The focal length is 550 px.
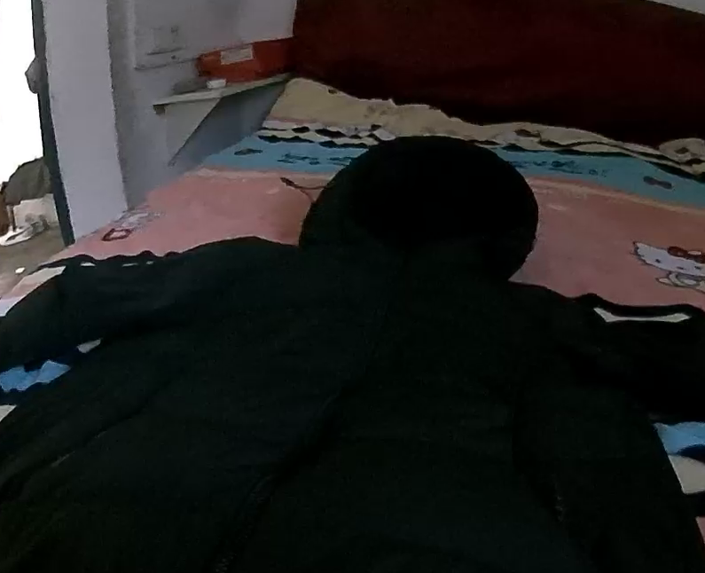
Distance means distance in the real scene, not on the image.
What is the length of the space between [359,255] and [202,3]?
1.519 metres

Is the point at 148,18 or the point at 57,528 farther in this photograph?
the point at 148,18

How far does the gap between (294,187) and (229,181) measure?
0.583 ft

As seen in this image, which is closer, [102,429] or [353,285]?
[102,429]

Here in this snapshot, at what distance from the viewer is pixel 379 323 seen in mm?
539

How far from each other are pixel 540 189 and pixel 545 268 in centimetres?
41.7

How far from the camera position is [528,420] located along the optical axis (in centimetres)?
36.7

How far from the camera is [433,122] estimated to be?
1630 millimetres

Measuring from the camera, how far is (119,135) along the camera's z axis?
1481 mm

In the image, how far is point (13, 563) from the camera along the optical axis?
230 mm

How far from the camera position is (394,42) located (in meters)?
1.710

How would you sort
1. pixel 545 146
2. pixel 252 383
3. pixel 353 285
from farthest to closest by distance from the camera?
pixel 545 146
pixel 353 285
pixel 252 383

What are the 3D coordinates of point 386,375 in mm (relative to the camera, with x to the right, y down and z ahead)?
(28, 73, 445)

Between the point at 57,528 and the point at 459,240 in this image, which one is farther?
the point at 459,240

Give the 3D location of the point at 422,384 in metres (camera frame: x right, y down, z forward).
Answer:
(0.056, 0.078, 0.430)

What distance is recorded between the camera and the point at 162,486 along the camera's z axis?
29.1cm

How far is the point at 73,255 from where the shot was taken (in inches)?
32.91

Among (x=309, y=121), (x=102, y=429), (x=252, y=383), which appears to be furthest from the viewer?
(x=309, y=121)

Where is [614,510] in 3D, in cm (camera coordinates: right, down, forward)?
(14.7, 12.0, 26.1)

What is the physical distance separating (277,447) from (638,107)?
5.636 feet

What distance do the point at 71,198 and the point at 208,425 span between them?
1.508m

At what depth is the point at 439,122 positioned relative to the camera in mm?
1634

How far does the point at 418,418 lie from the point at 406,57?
63.03 inches
